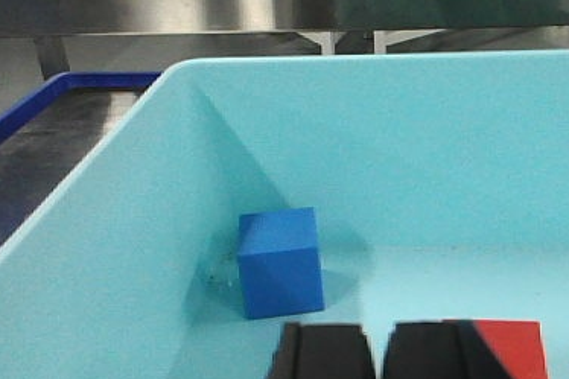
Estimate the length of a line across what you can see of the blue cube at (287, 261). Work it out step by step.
True size ≈ 3.5 cm
Opposite edges: (237, 268), (320, 258)
Apparent size = sqrt((320 - 237)^2 + (268 - 258)^2) = 84 px
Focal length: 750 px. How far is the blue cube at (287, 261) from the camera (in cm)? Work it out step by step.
Distance from the camera = focal length * true size / apparent size = 750 * 3.5 / 84 = 31.2 cm
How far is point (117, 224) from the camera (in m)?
0.271
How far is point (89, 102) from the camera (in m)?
0.569
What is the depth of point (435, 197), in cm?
36.4
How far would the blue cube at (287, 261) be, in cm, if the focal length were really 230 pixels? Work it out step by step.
Distance from the camera = focal length * true size / apparent size = 230 * 3.5 / 84 = 9.6 cm
